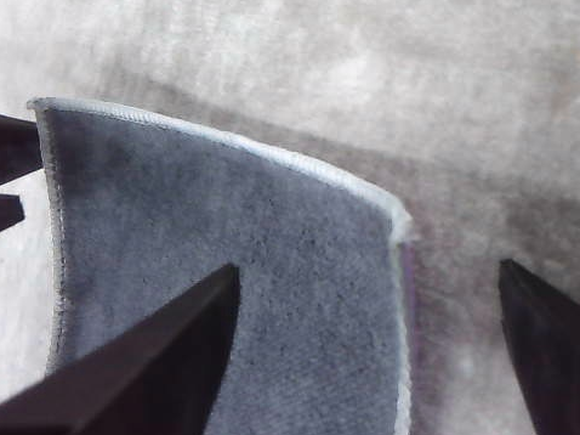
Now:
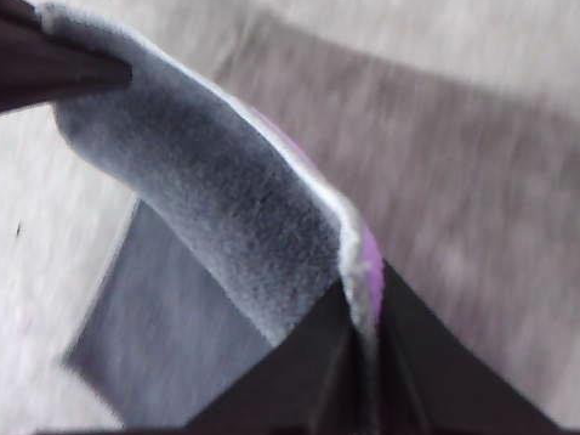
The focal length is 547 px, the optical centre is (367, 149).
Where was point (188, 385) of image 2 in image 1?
out of view
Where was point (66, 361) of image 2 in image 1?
out of view
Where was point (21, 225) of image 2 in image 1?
out of view
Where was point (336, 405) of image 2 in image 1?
on the gripper
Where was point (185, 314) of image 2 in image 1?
out of view
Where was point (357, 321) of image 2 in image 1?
on the gripper
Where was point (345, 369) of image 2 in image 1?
on the gripper
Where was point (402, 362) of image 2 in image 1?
on the gripper
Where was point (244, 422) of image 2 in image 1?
on the gripper
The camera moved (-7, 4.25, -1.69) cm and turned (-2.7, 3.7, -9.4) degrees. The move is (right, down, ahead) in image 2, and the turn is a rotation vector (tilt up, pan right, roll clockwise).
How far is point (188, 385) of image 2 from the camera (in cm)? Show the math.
Same point in image 1: out of view, so can't triangulate
Estimated depth ≈ 24.5 cm
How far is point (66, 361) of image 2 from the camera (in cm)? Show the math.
Same point in image 1: out of view, so can't triangulate
Estimated depth ≈ 32.1 cm
